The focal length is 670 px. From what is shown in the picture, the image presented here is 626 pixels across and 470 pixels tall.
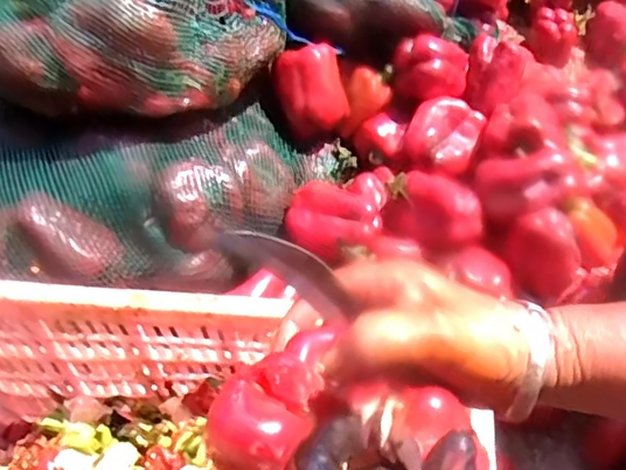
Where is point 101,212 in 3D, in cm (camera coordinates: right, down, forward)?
(-23.3, -2.5, 74.9)

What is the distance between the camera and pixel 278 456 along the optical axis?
273mm

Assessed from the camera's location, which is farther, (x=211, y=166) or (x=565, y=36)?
(x=565, y=36)

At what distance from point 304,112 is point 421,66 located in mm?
156

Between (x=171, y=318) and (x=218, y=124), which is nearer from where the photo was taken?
(x=171, y=318)

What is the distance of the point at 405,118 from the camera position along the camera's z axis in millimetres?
862

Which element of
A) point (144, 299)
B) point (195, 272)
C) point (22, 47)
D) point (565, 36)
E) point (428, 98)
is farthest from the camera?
point (565, 36)

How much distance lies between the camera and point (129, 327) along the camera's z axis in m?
0.601

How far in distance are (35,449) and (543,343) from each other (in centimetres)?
52.4

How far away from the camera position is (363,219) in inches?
30.49

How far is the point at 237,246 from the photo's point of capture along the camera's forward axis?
33.3 cm

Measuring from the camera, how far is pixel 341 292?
1.116 feet

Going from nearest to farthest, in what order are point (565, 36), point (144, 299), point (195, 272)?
point (144, 299), point (195, 272), point (565, 36)

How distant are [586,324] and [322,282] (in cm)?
13.5

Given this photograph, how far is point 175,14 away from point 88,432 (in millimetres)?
424

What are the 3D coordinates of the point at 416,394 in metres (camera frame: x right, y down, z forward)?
(0.050, 0.076, 0.318)

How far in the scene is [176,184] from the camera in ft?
2.397

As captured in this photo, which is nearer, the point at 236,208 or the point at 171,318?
the point at 171,318

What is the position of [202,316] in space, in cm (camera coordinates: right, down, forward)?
(-9.3, 6.8, 56.9)

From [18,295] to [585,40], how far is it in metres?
0.996

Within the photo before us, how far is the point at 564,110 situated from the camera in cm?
85.8

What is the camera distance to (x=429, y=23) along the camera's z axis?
0.834m

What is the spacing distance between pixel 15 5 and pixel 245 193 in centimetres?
29.7
